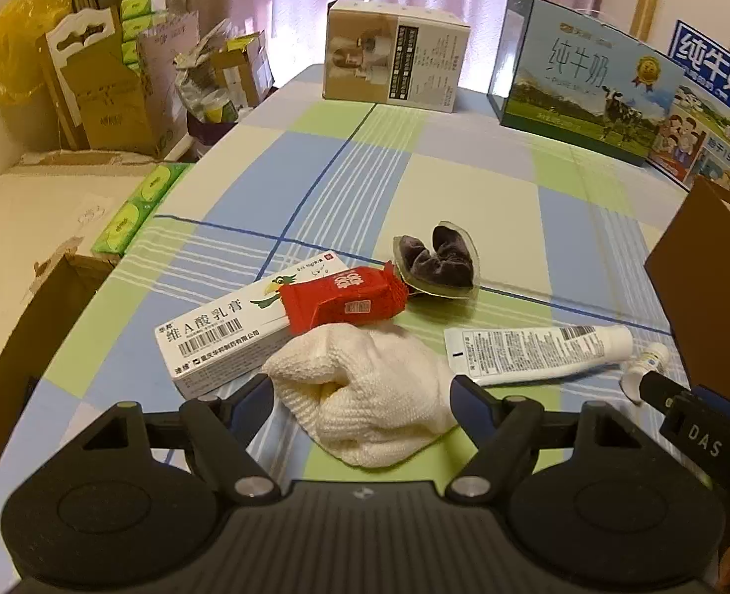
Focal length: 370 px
the spot at pixel (94, 213) z-depth = 68.1 centimetres
the spot at pixel (678, 352) observed depth = 23.8 centimetres
the spot at pixel (98, 294) behind the spot at pixel (132, 419) (depth) = 15.0 centimetres
measured distance the spot at pixel (678, 352) to the spot at pixel (664, 350) = 6.0 centimetres
closest between the spot at pixel (440, 121) and the spot at pixel (664, 350) = the spot at pixel (664, 350)
straight-line distance the spot at pixel (440, 121) to the spot at pixel (98, 294) = 43.0 centimetres
the spot at pixel (213, 172) distance from the spot at pixel (132, 419) = 30.7 centimetres
